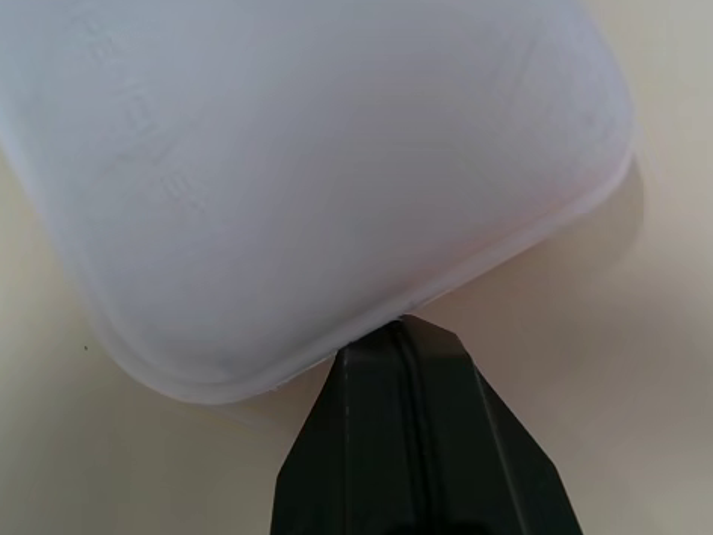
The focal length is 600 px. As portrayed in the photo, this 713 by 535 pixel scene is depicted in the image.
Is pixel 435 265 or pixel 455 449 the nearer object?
pixel 455 449

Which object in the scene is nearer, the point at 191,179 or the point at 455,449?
the point at 455,449

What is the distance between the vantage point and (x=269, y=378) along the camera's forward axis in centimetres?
8.2

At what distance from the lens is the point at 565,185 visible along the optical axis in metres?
0.091

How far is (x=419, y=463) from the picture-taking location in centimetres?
6.3

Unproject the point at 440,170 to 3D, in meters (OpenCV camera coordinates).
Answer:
(0.012, -0.014, 0.087)

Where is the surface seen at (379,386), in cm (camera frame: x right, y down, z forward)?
(0.3, 1.4, 6.9)

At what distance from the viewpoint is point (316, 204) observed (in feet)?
0.277

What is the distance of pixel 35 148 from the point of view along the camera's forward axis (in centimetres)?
8.7

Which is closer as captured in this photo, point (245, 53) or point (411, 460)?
point (411, 460)

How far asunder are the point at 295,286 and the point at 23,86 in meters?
0.051

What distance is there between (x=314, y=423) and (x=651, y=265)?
0.077m

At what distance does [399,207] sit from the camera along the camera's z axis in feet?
0.280

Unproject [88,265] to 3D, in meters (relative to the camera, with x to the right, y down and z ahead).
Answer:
(-0.038, 0.000, 0.084)

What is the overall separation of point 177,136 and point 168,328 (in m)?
0.028

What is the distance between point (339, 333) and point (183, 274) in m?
0.023

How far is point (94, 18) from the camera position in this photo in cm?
9.0

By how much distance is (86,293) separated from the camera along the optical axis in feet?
0.278

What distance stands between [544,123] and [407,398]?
4.9 centimetres

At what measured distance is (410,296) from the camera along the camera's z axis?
0.084 metres
